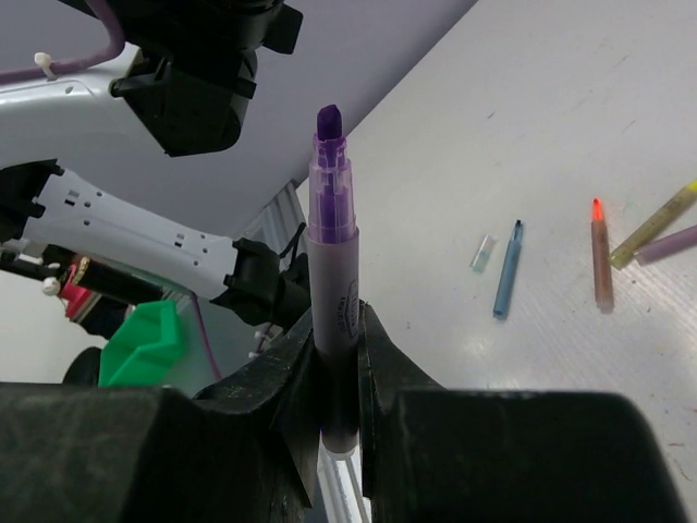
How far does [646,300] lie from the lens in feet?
1.107

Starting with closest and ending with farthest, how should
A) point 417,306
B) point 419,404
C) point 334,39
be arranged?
point 419,404
point 417,306
point 334,39

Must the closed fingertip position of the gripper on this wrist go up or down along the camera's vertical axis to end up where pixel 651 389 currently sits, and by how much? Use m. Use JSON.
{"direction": "down", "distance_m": 0.077}

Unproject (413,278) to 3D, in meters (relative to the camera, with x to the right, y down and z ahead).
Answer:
(0.066, 0.023, 0.511)

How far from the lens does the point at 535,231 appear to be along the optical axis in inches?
16.88

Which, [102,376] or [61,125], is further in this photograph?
[102,376]

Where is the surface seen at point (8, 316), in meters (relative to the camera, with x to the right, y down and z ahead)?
(-1.595, 0.262, 1.933)

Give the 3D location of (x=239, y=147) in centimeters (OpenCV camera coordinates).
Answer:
(-20.3, -19.1, 73.3)

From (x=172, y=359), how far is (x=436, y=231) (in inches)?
22.46

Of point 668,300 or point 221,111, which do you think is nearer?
point 221,111

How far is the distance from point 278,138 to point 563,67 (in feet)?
1.488

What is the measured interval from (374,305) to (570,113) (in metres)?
0.310

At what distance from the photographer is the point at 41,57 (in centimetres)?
27.0

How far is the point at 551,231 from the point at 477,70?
293 millimetres

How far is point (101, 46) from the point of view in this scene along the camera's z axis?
556mm

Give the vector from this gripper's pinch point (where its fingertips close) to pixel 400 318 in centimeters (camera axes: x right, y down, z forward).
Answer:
(5.5, 5.1, 35.1)

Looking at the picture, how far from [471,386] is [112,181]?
645 millimetres

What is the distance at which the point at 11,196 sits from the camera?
0.360 meters

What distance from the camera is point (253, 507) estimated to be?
6.2cm

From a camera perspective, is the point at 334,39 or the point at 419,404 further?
the point at 334,39

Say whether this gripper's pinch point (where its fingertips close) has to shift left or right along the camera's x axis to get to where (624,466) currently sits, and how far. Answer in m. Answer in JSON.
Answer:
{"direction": "right", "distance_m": 0.025}

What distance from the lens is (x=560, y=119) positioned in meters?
0.464

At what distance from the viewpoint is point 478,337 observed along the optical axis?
423 millimetres

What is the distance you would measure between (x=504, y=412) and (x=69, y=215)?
0.457 metres

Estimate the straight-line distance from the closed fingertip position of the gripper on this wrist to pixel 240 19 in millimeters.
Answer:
160

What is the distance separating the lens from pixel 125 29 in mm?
224

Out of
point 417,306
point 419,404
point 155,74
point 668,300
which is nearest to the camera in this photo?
point 419,404
